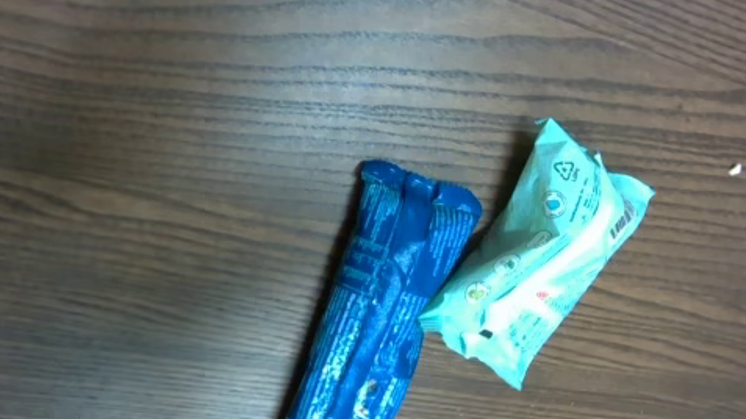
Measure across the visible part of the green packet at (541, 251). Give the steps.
Real size ~ 11.4 cm
Edges: (474, 357), (601, 158)
Size in the image = sqrt((601 - 474)**2 + (357 - 158)**2) = 236 px
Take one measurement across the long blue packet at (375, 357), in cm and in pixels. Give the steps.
Real size ~ 5.1 cm
Edges: (317, 337), (413, 371)
Size in the image = sqrt((413 - 317)**2 + (371 - 337)**2) = 102 px
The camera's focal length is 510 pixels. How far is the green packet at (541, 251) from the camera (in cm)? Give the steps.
Depth = focal length * real size / size in the image = 510 * 11.4 / 236 = 24.6 cm
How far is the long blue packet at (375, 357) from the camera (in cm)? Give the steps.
Depth = focal length * real size / size in the image = 510 * 5.1 / 102 = 25.5 cm
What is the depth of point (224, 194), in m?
0.235
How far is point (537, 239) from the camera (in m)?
0.237
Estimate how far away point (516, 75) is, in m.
0.249
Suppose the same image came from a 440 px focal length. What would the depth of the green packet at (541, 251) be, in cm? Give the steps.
Depth = focal length * real size / size in the image = 440 * 11.4 / 236 = 21.3 cm
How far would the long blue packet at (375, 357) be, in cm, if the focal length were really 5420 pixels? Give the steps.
Depth = focal length * real size / size in the image = 5420 * 5.1 / 102 = 271.0 cm
